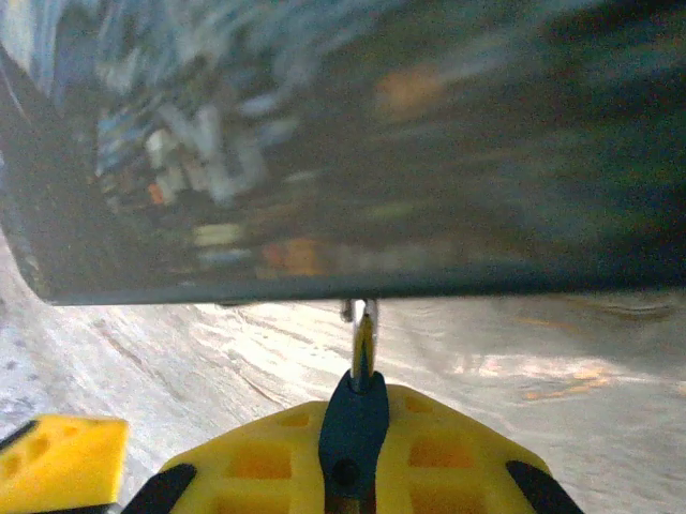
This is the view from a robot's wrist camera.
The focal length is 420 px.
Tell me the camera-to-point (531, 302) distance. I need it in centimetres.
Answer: 10.3
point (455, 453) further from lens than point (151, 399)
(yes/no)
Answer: No.
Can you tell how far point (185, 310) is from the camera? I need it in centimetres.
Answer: 22.1
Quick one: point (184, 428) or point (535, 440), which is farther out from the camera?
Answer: point (184, 428)
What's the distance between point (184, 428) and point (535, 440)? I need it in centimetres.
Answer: 23.4
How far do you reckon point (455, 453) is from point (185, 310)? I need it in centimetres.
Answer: 18.5
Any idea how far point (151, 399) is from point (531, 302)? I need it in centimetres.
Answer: 28.4
